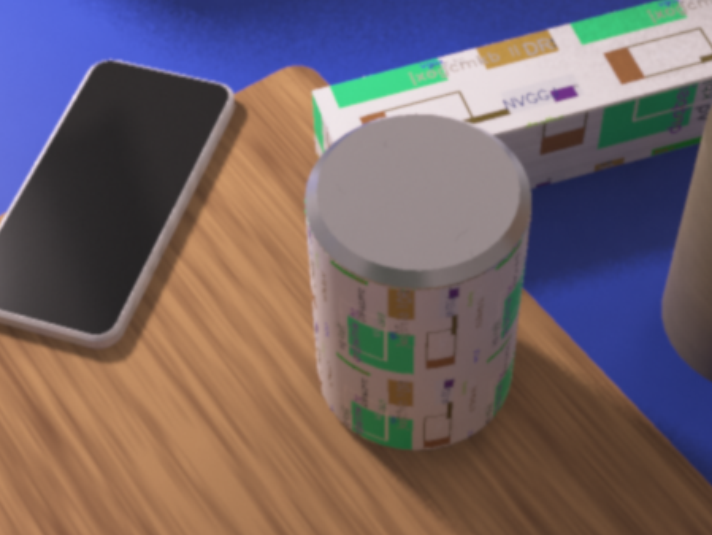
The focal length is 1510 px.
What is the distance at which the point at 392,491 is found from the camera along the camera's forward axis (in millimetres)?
554

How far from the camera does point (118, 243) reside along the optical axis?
2.019 feet

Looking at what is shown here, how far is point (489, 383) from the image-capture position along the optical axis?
0.54m

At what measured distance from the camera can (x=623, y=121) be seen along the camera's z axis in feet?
2.04
